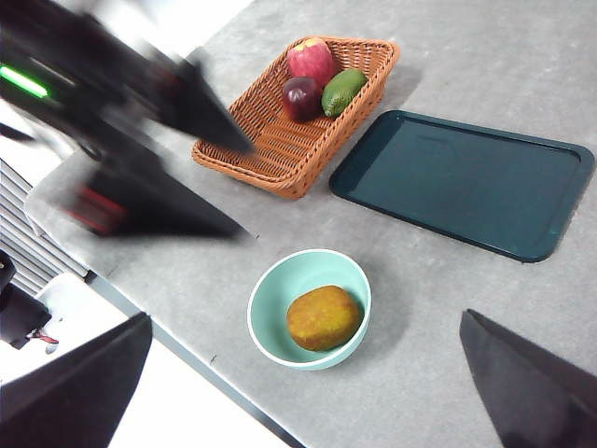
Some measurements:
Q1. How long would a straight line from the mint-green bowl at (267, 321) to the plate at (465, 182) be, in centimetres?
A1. ~27.3 centimetres

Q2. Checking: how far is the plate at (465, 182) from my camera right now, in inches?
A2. ~19.1 inches

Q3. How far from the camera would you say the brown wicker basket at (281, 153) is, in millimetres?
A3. ~601 millimetres

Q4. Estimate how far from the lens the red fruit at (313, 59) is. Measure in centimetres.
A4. ~61.5 centimetres

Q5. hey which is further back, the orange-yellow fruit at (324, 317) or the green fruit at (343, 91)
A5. the green fruit

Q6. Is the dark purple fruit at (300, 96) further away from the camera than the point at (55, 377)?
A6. yes

